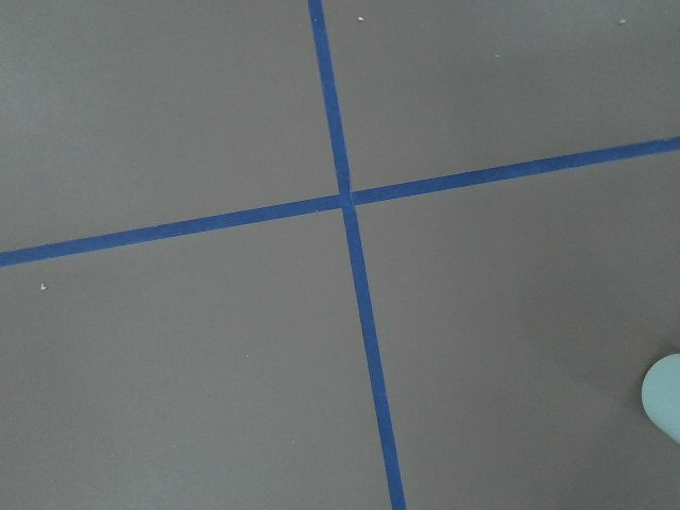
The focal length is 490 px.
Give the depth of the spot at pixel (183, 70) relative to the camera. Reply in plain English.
The camera sees the spot at pixel (183, 70) at a depth of 35.8 centimeters.
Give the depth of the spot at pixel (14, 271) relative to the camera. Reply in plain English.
The camera sees the spot at pixel (14, 271) at a depth of 35.7 centimeters.
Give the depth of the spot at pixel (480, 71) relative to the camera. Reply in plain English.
The camera sees the spot at pixel (480, 71) at a depth of 35.8 centimeters.
